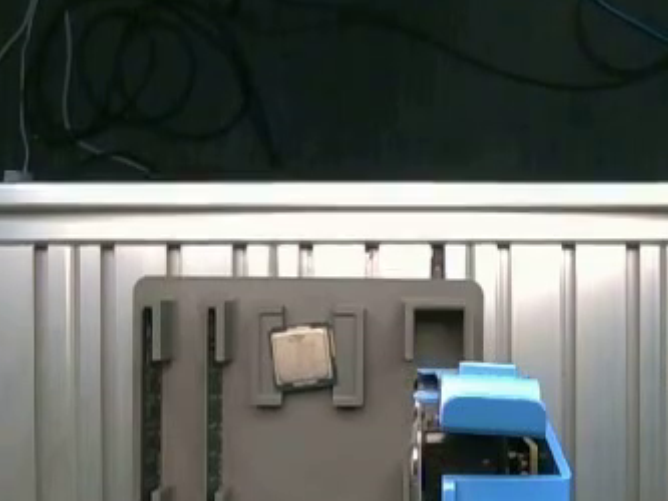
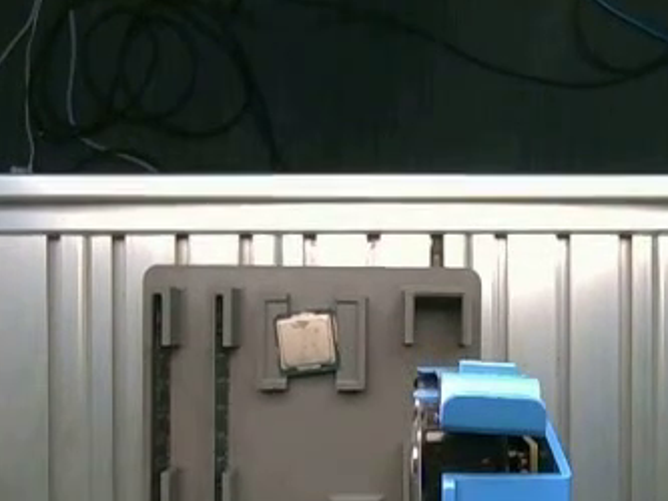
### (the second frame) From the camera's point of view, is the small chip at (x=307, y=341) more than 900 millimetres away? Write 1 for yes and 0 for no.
0

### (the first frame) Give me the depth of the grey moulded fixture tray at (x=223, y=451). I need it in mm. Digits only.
472

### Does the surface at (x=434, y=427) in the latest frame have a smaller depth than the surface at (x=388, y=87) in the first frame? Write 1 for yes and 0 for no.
1

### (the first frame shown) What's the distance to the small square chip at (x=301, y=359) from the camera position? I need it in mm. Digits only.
462

